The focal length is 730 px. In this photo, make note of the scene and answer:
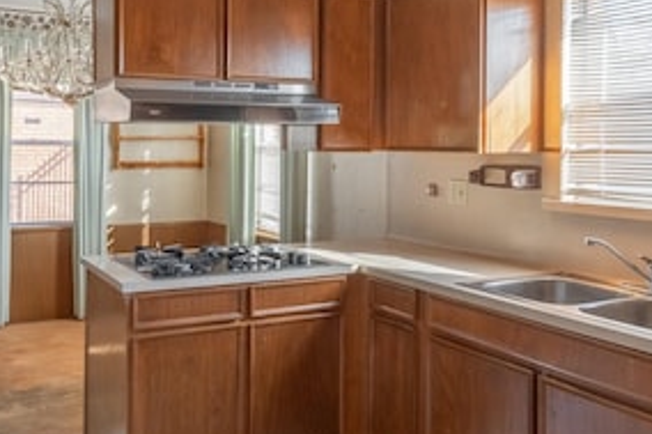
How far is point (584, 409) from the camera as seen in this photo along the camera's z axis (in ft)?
7.49

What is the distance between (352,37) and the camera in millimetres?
3486

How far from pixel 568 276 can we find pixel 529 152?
1.79ft

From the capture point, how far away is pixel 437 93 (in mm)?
3252

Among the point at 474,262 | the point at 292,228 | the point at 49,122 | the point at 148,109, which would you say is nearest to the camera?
the point at 148,109

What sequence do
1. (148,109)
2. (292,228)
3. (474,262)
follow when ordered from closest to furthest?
(148,109) → (474,262) → (292,228)

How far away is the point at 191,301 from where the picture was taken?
2828 mm

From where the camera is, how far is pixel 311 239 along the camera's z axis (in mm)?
4517

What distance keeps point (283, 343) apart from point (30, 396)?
1.94 m

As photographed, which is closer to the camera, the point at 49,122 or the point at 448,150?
the point at 448,150

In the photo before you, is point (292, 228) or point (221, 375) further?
point (292, 228)

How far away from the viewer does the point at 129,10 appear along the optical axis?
9.30 feet

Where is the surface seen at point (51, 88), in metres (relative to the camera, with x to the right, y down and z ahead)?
(-1.70, -0.79, 4.31)

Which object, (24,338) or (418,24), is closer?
(418,24)

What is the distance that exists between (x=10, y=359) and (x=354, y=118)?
297 cm

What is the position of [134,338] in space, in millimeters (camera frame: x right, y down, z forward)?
(-725, 449, 2729)

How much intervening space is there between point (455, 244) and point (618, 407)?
1.55 meters

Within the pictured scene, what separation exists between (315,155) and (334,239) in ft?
1.84

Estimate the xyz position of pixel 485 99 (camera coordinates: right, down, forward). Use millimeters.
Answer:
(648, -490, 3032)

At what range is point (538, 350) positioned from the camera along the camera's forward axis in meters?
2.42

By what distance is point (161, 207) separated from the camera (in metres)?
6.29

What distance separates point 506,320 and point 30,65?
3.28 metres

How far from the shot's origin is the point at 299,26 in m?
3.30
